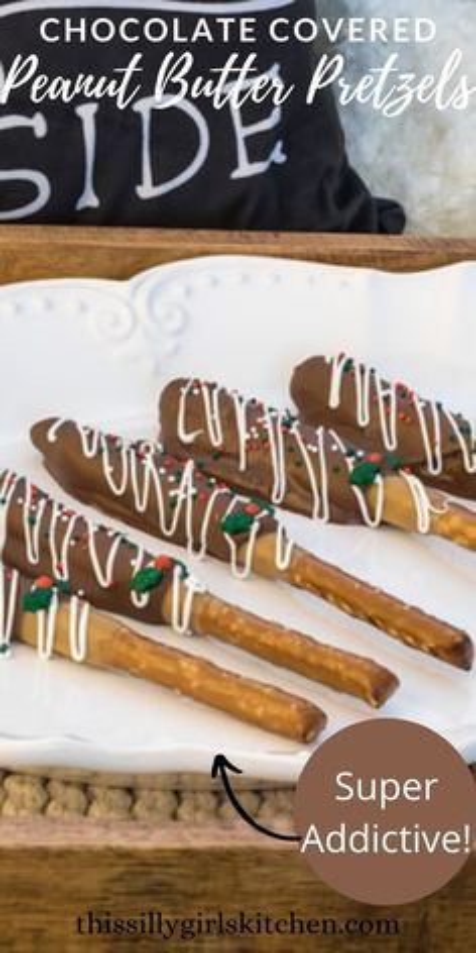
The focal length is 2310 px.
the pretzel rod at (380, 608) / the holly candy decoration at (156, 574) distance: 8.2 centimetres
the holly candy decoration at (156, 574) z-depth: 83.4 centimetres
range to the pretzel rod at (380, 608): 82.1 centimetres
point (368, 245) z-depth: 102.3 centimetres
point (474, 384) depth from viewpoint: 97.5 centimetres
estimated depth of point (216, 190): 105.1 centimetres
